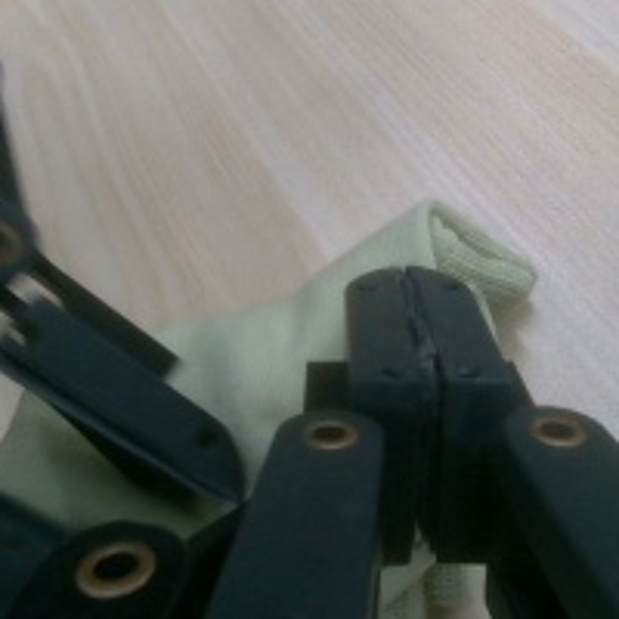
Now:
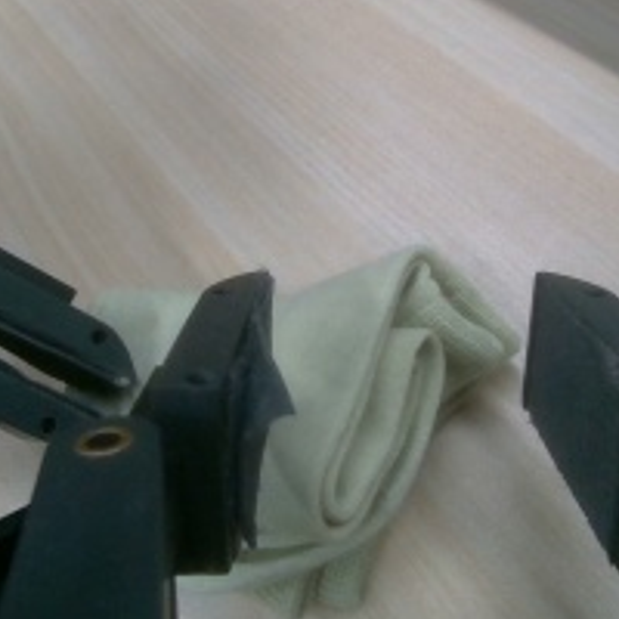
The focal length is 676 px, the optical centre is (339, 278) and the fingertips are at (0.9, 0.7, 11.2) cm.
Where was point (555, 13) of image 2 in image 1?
out of view
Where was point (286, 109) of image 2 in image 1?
[396, 89]
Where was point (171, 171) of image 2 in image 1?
[257, 139]
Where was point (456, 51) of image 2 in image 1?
[603, 50]
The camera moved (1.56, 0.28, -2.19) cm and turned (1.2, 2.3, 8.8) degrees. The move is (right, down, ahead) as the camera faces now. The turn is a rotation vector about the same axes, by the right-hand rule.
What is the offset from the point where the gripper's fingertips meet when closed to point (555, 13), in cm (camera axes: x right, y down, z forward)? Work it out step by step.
Same point in image 1: out of view, so can't triangulate
Depth ≈ 18.5 cm
Right of the camera = (x - centre x) · depth / focal length = (555 - 339) · 18.5 / 676 = 5.9 cm
Down from the camera = (y - centre y) · depth / focal length = (13 - 278) · 18.5 / 676 = -7.3 cm
From the fingertips = (right, down, depth) - fingertips = (5.9, -7.3, 18.5) - (0.9, 0.7, 11.2) = (5.0, -8.0, 7.3) cm
Would the fingertips close on that exact spot? no
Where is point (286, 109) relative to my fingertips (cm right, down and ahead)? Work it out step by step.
Same point in image 1: (396, 89)
Lens distortion: small
With the camera's turn undone = (396, 89) rotated by (-1.2, -2.3, -8.8) degrees = (340, 100)
Shift in x = 340 - 286 = 54 px
Pixels from centre = 340 - 339 = 1 px
Depth = (focal length · move right - pixels from centre · move ahead) / shift = (676 · 1.56 - 1 · (-2.19)) / 54 = (1054.56 - (-2.19)) / 54 = 1056.75 / 54 = 19.6 cm
Right of the camera = (x - centre x) · depth / focal length = (286 - 339) · 19.6 / 676 = -1.5 cm
Down from the camera = (y - centre y) · depth / focal length = (109 - 278) · 19.6 / 676 = -4.9 cm
From the fingertips = (right, down, depth) - fingertips = (-1.5, -4.9, 19.6) - (0.9, 0.7, 11.2) = (-2.4, -5.6, 8.4) cm
Would the fingertips close on that exact spot? no
